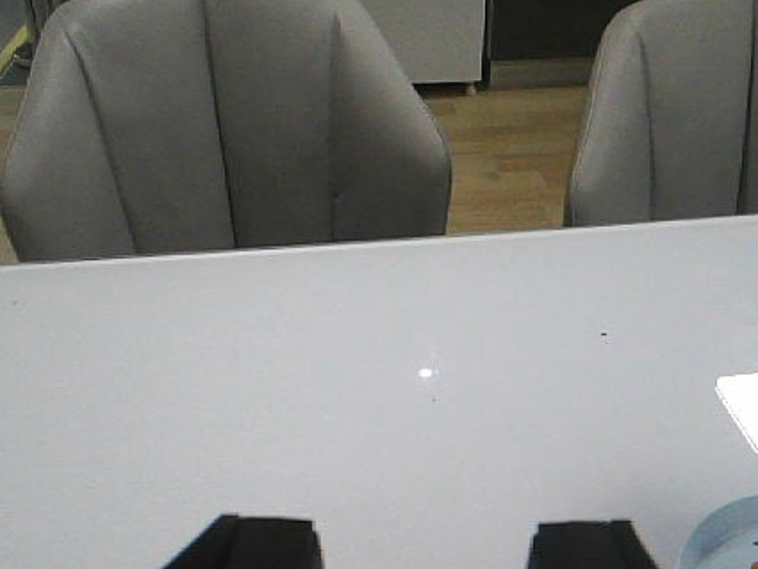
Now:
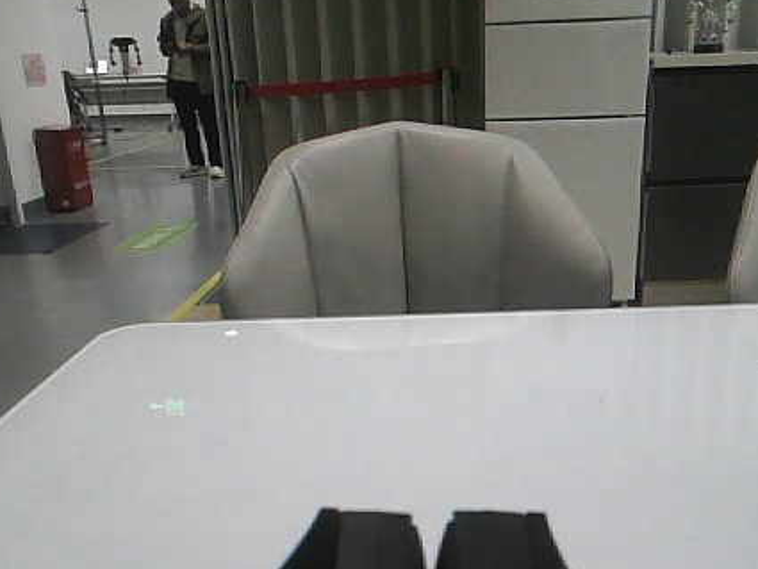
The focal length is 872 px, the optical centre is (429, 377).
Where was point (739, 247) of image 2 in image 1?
[582, 142]
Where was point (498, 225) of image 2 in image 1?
[325, 103]
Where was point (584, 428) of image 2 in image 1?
[418, 449]
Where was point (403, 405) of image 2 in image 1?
[225, 416]
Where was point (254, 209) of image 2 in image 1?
[30, 87]
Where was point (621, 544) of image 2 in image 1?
out of view
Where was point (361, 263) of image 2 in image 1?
[170, 149]
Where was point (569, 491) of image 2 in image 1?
[402, 557]
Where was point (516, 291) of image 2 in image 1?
[349, 180]
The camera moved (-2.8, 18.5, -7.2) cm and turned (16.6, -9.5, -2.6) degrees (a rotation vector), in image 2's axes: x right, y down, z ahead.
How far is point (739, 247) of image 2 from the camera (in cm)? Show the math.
In image 1: (582, 142)
Lens distortion: small
Without the rotation = (582, 142) rotated by (-16.6, 9.5, 2.6) degrees = (735, 407)
Shift in y = 407 − 247 = 160 px
Pixels from centre = 407 − 377 = 30 px
Depth = (focal length × move down − pixels from centre × move ahead) / shift = (872 × 18.5 − 30 × (-7.2)) / 160 = (16132 − (-216)) / 160 = 16348 / 160 = 102.2 cm
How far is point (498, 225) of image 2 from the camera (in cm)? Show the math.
In image 1: (325, 103)
Lens distortion: small
Without the rotation = (325, 103) rotated by (-16.6, 9.5, 2.6) degrees = (479, 364)
Shift in y = 364 − 225 = 139 px
Pixels from centre = 364 − 377 = -13 px
Depth = (focal length × move down − pixels from centre × move ahead) / shift = (872 × 18.5 − (-13) × (-7.2)) / 139 = (16132 − 93.6) / 139 = 16038.4 / 139 = 115.4 cm
